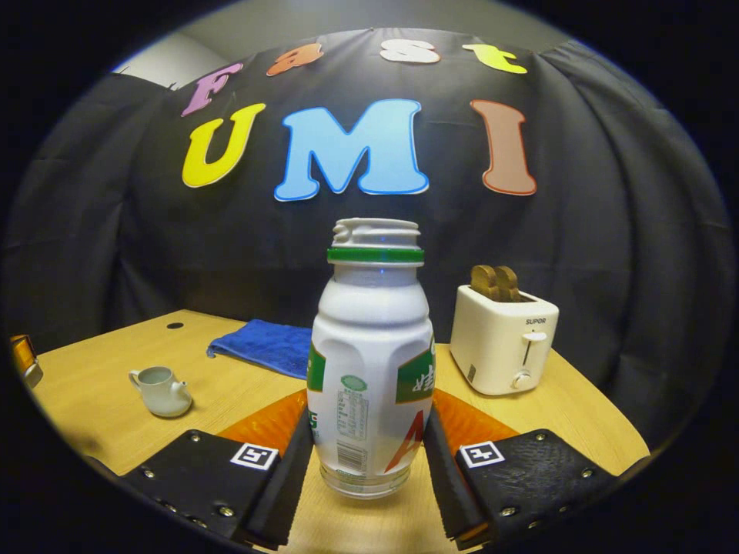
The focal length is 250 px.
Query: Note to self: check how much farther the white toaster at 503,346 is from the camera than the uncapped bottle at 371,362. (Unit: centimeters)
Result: 22 centimetres
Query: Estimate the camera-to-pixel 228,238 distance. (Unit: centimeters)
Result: 58 centimetres
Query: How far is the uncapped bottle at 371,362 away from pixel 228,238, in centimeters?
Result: 65 centimetres
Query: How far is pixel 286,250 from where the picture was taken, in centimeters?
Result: 57 centimetres
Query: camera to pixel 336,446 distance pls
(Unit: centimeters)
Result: 9 centimetres
